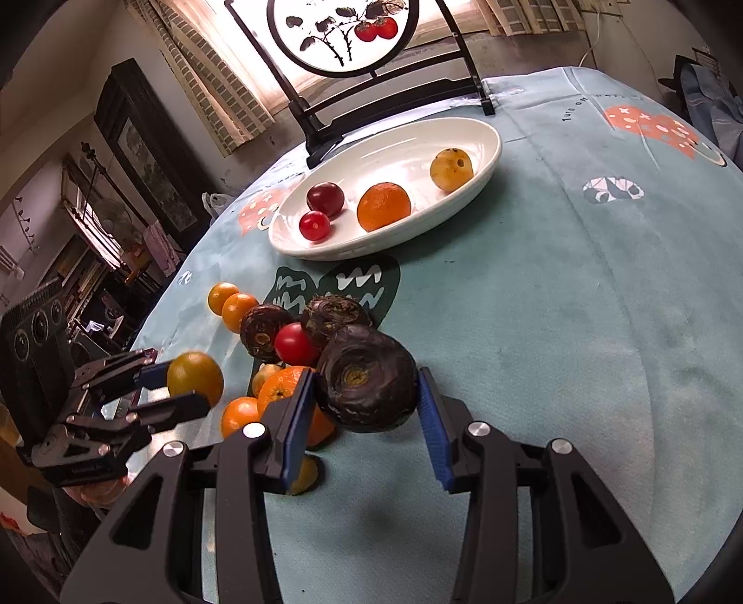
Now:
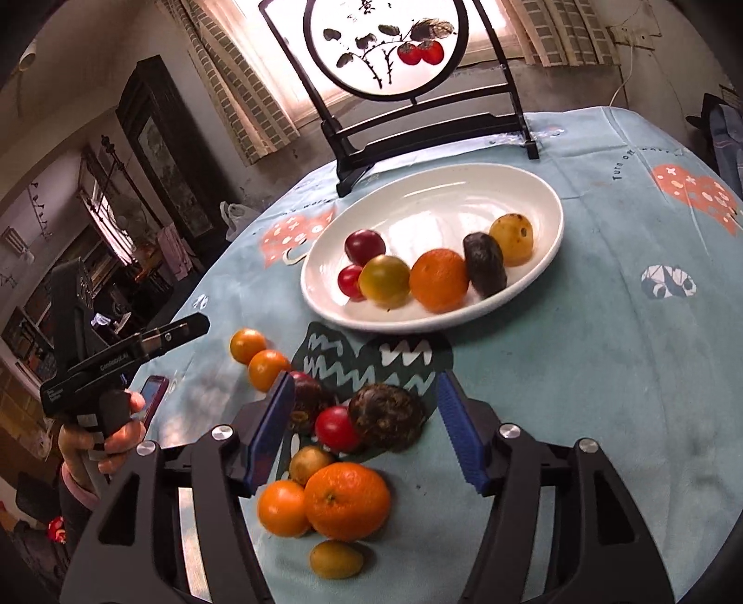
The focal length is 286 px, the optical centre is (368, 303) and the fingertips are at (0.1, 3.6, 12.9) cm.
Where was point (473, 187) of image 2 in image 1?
[424, 141]
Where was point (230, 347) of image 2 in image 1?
[208, 301]
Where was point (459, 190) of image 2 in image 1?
[411, 145]
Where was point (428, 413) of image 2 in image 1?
[377, 322]
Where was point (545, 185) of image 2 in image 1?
[486, 126]
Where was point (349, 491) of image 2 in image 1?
[296, 384]
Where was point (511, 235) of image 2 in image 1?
[447, 167]
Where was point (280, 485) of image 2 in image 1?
[241, 401]
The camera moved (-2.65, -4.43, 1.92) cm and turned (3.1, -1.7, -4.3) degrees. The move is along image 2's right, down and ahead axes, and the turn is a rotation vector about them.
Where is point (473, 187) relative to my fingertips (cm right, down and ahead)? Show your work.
Match in image 1: (424, 141)
Lens distortion: too large to triangulate
Depth: about 29.7 cm
Right of the camera: about 12.3 cm
Down from the camera: about -13.4 cm
Offset = (right, down, depth) - fingertips = (12.3, -13.4, 29.7) - (0.1, 3.6, 12.9) = (12.2, -17.0, 16.8) cm
Would the fingertips close on that exact spot? no
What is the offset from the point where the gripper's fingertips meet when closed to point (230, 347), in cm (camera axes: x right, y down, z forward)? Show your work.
Match in image 1: (208, 301)
Lens distortion: too large to triangulate
Depth: about 25.9 cm
Right of the camera: about -13.7 cm
Down from the camera: about 4.3 cm
Offset = (right, down, depth) - fingertips = (-13.7, 4.3, 25.9) - (0.1, 3.6, 12.9) = (-13.8, 0.7, 13.0) cm
Would the fingertips close on that exact spot? no
